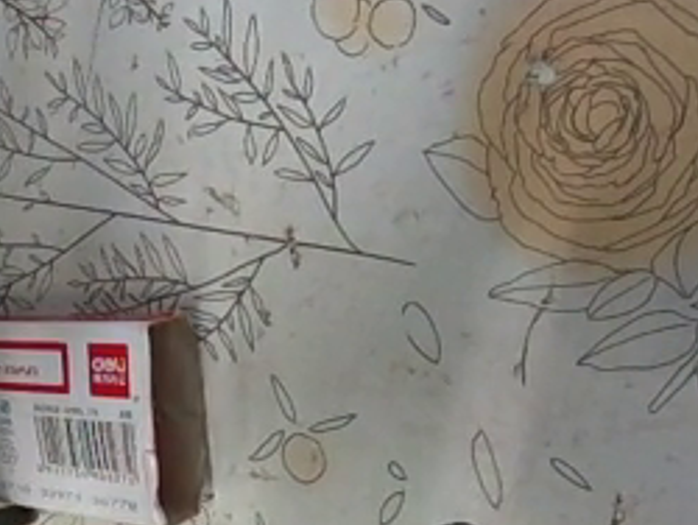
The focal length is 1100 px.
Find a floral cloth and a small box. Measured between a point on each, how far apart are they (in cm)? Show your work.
Floral cloth: pixel (573, 107), depth ≈ 15.9 cm
Small box: pixel (54, 414), depth ≈ 20.9 cm
Difference in the image plane ≈ 9.4 cm
Depth difference = 20.9 − 15.9 = 5.0 cm
Total distance = √(difference in the image plane² + depth difference²) = √(9.4² + 5.0²) = 10.6 cm
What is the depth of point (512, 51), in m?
0.16
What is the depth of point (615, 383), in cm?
16.3
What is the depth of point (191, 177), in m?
0.20
